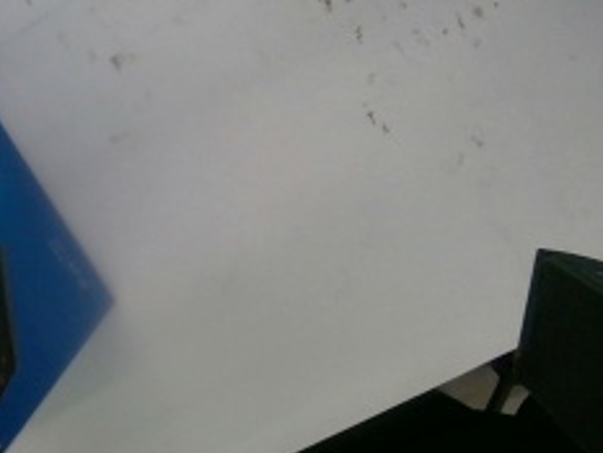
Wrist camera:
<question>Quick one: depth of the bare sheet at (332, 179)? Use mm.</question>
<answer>325 millimeters</answer>
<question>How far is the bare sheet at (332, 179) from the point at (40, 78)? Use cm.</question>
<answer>17.4 centimeters</answer>
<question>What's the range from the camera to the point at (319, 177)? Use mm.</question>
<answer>324 millimeters</answer>
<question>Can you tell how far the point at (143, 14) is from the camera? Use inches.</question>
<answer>11.7 inches</answer>
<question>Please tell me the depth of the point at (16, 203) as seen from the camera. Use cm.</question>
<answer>26.3 centimeters</answer>
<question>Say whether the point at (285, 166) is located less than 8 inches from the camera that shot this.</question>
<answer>no</answer>
